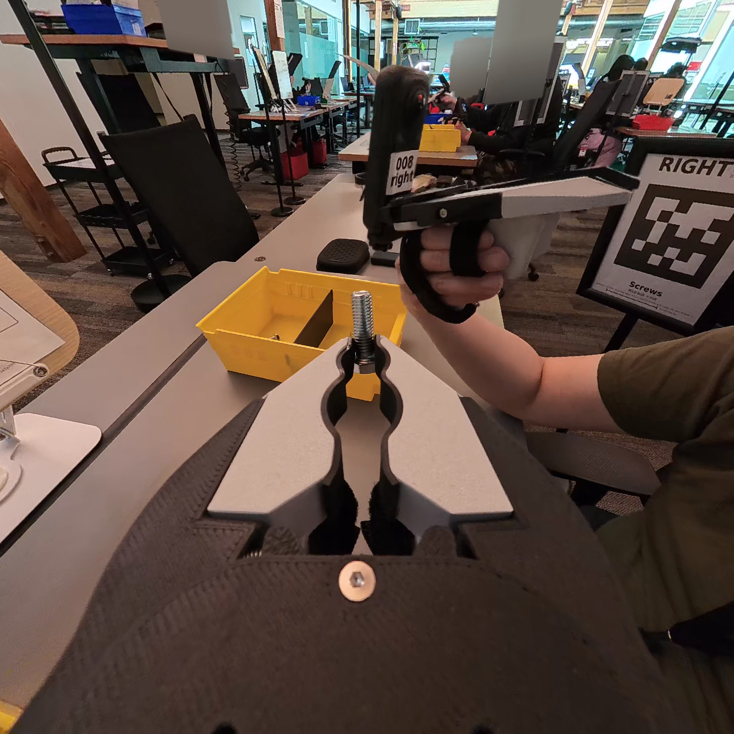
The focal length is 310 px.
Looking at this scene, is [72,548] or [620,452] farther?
[620,452]

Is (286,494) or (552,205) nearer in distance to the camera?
(286,494)

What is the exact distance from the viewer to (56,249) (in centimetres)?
230.8

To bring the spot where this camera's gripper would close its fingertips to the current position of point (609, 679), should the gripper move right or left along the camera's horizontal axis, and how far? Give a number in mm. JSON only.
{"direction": "right", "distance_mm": 33}

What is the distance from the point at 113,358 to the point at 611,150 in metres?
4.813

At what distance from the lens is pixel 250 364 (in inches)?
19.89

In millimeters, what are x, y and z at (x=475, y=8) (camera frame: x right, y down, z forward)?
(1710, -5650, 4860)

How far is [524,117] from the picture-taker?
147.5 cm

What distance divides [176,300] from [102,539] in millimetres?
523

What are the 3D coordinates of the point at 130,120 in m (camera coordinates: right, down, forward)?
(-1.744, -1.814, 2.267)

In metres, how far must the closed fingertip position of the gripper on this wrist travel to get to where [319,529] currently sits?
0.289

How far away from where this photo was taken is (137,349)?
0.579 m

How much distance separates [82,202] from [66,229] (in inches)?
68.59

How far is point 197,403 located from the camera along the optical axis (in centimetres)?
48.8

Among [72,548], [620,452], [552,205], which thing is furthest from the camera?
[620,452]

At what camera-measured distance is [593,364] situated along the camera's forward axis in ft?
1.263

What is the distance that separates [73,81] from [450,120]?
15.808 feet

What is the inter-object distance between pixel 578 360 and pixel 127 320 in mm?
2262

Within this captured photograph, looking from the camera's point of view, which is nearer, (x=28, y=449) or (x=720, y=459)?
(x=720, y=459)

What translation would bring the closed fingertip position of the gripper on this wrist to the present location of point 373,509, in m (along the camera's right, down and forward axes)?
(0.009, 0.185, 0.217)

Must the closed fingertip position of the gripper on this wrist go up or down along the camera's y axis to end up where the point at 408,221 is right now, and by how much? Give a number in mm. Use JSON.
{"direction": "up", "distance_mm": 96}

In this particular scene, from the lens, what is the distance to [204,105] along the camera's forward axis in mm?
2576

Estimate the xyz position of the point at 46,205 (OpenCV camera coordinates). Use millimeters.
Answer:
(-2291, -1153, 2198)

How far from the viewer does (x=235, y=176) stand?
4.255 metres

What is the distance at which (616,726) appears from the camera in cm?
3.7

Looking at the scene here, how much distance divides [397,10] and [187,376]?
7275 mm

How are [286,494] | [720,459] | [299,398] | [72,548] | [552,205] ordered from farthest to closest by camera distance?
1. [72,548]
2. [720,459]
3. [552,205]
4. [299,398]
5. [286,494]
